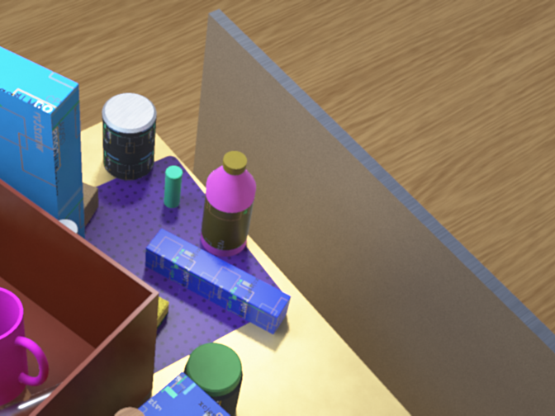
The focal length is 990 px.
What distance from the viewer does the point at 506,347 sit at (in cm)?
127.4

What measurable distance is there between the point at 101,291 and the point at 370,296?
49.1 centimetres

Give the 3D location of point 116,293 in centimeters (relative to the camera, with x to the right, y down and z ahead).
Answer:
(-18.1, 9.6, 111.4)

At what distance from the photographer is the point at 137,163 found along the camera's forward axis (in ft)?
4.576

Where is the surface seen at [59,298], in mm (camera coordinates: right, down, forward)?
(-268, 111, 1221)

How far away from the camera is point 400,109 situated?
9.082ft

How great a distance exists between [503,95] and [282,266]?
4.622 ft

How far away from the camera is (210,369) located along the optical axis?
1147 mm

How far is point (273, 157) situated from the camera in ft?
5.023

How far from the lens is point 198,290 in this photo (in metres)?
1.314

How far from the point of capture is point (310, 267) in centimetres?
159.6

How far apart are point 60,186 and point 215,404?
1.051 ft

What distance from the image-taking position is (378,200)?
1.356m

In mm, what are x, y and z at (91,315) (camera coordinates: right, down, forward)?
(-224, 130, 1195)

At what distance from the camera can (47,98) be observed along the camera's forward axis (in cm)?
106.9

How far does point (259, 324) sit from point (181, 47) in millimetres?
1644

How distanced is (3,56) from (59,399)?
385mm
